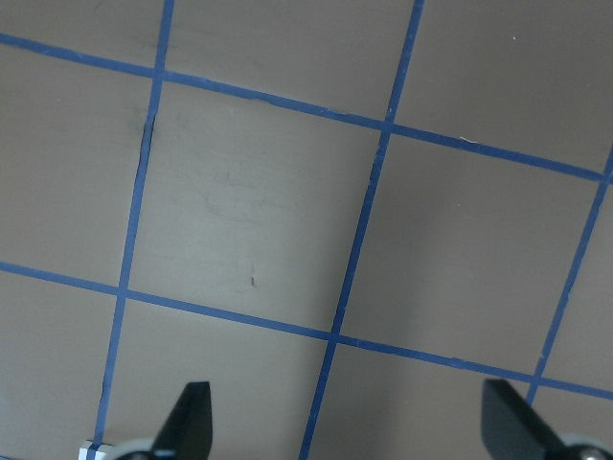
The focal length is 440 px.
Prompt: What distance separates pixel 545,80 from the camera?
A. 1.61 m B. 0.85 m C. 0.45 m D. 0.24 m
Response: C

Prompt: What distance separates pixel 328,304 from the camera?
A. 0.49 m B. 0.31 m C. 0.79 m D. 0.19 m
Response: A

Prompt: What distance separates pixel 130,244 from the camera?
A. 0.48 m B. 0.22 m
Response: A

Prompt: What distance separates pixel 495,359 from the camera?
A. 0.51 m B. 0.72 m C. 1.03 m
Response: A

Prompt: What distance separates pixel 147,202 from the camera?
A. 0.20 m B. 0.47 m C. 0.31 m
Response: B

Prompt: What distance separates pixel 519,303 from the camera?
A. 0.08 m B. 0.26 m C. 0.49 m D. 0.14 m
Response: C

